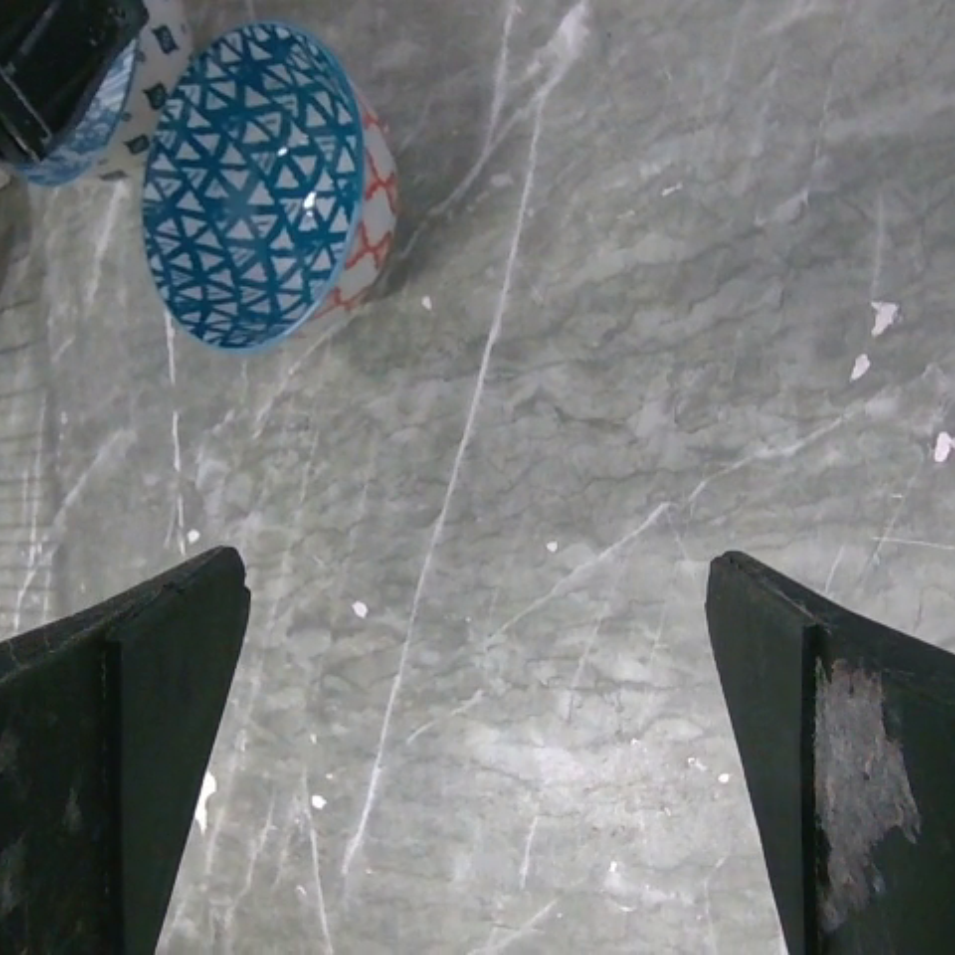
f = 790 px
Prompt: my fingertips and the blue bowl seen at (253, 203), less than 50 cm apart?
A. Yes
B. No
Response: A. Yes

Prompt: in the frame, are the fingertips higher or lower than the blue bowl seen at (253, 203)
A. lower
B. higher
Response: A. lower

